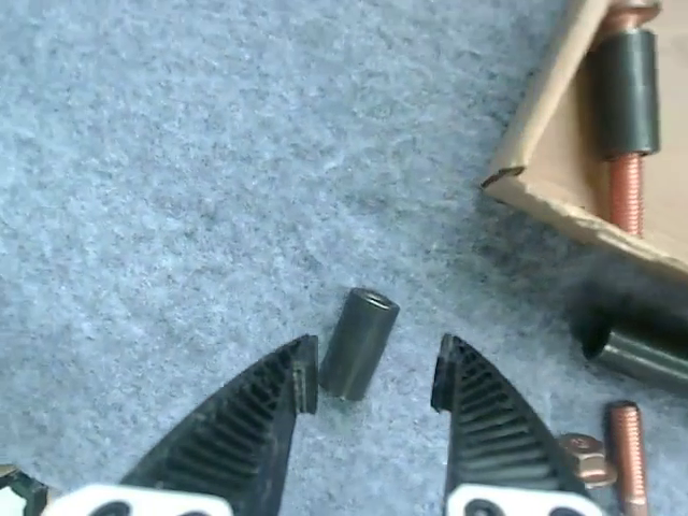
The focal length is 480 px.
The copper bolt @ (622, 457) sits 15.6 centimetres from the camera.
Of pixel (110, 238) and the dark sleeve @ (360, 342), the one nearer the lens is the dark sleeve @ (360, 342).
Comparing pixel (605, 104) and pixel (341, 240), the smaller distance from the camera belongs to pixel (605, 104).
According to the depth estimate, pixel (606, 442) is 16.2 centimetres from the camera.
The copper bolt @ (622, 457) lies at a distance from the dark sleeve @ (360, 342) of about 9.2 centimetres.
